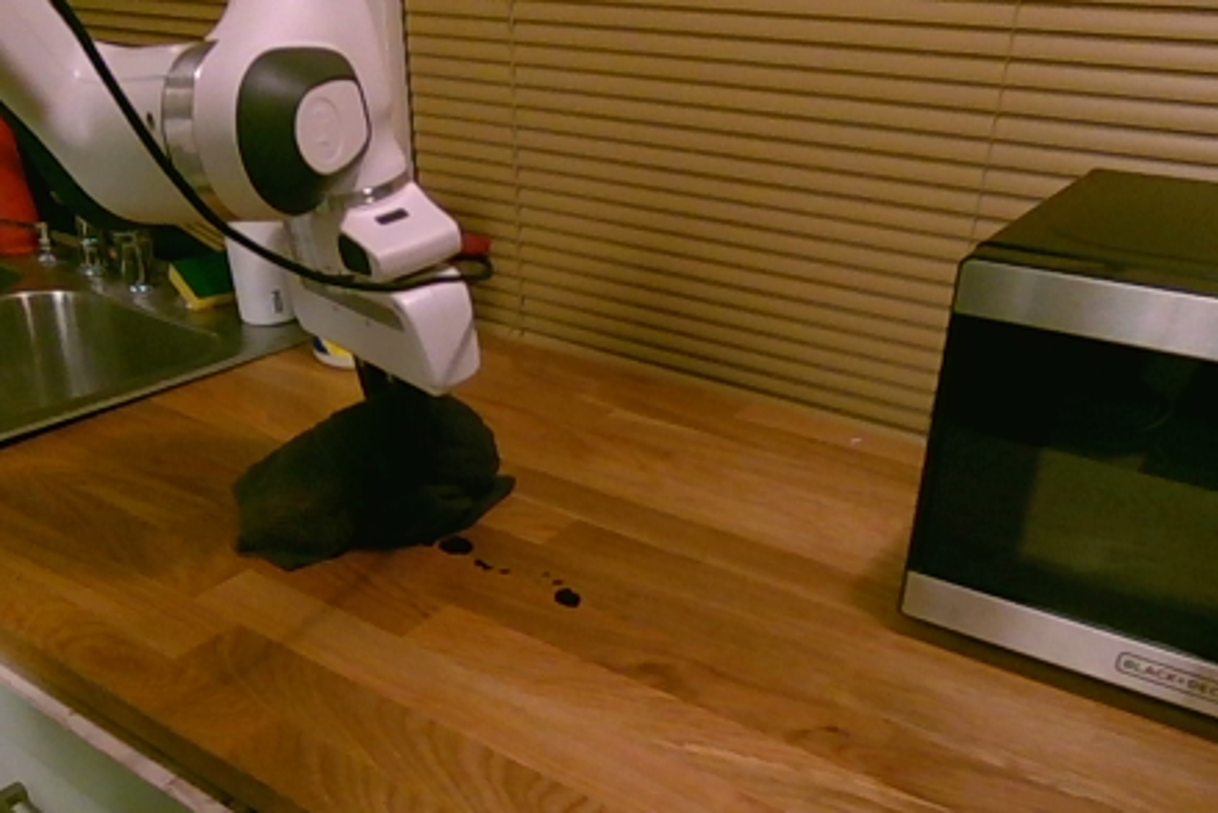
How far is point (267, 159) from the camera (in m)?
0.569
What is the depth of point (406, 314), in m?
0.666
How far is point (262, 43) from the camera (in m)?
0.569
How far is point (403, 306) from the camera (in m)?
0.664
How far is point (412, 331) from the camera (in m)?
0.672
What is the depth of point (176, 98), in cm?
56.6
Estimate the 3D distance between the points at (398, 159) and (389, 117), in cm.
2.4
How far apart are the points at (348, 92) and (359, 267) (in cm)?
10.1
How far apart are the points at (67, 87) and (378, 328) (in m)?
0.220
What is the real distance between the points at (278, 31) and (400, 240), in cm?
12.8
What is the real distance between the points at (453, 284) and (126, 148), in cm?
19.6
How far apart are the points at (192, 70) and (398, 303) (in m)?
0.166
